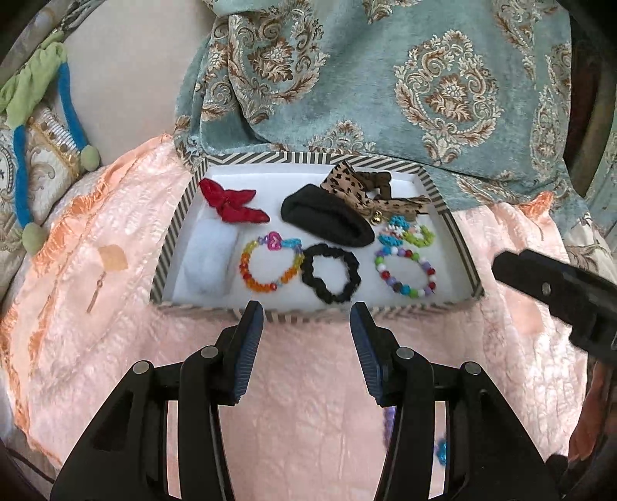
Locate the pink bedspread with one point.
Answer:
(96,308)

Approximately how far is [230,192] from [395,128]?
272 millimetres

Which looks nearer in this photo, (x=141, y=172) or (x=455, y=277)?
(x=455, y=277)

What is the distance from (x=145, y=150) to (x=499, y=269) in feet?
1.82

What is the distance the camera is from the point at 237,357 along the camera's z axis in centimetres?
7.5

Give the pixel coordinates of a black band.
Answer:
[328,222]

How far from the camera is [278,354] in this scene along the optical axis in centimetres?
18.9

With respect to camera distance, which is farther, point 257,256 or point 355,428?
point 257,256

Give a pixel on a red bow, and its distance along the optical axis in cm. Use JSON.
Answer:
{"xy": [231, 202], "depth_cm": 23.1}

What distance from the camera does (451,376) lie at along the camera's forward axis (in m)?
0.06

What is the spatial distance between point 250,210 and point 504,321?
0.31m

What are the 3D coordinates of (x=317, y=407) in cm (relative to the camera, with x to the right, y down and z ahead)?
(1.0, 12.5, 16.2)

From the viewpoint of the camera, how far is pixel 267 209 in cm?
29.0

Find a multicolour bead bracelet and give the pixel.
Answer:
(405,272)

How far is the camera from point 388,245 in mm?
263

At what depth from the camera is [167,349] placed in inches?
7.09

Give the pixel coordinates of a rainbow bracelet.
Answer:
[268, 264]

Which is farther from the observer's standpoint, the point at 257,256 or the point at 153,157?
the point at 153,157

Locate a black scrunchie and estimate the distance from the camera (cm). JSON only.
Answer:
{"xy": [331, 272], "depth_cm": 24.3}

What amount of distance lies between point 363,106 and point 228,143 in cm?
22.9

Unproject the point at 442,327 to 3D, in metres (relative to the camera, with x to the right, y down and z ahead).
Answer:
(0.143, 0.078, 0.209)

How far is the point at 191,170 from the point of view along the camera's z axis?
13.40 inches

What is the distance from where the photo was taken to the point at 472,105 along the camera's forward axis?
276mm
